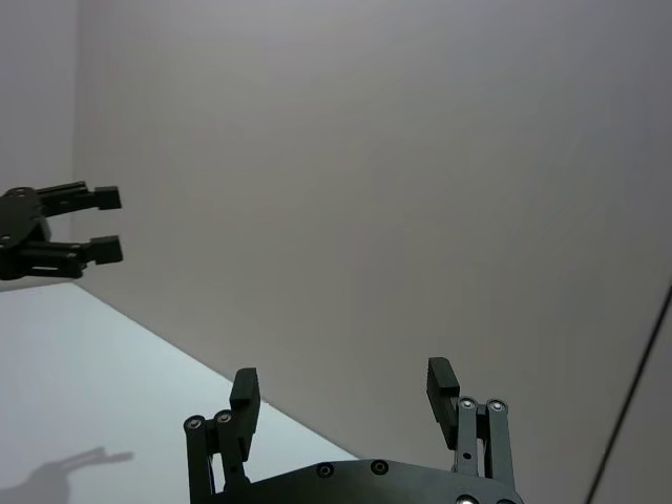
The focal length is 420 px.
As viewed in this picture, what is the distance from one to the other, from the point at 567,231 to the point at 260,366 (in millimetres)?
442

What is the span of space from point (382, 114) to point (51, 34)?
0.678m

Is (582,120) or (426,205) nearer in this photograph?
(582,120)

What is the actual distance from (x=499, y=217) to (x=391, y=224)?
11.7 centimetres

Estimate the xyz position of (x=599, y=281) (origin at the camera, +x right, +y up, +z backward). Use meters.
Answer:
(0.234, -0.026, -0.361)

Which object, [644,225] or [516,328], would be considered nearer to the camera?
[644,225]

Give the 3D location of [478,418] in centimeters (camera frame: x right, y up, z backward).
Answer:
(4.8, -5.5, -13.7)

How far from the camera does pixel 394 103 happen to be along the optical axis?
44.8 cm

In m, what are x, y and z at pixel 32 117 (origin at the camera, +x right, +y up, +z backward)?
(-0.554, 0.249, -0.752)

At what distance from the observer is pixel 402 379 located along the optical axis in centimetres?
48.3

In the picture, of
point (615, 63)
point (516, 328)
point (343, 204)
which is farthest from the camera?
point (343, 204)

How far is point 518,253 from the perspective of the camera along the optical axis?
0.396 m

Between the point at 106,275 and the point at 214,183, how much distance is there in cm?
37.1

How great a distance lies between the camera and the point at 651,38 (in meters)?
0.321

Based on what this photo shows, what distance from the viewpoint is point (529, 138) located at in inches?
14.85

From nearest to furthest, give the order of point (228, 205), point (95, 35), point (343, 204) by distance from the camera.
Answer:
point (343, 204), point (228, 205), point (95, 35)

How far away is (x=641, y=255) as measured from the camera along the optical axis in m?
0.342

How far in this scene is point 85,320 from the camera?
732 mm

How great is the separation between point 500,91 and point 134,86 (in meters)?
0.597

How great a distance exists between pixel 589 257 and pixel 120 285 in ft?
2.538

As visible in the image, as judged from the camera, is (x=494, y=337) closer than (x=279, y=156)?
Yes

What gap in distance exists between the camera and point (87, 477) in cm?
44.5

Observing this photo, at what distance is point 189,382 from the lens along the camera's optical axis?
626 millimetres
